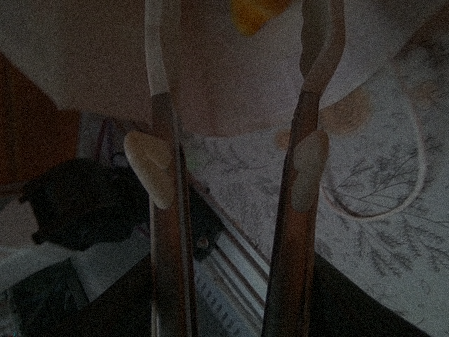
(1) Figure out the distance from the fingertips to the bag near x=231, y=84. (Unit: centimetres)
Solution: Measured from the fingertips, the bag near x=231, y=84 is 21.1 cm away.
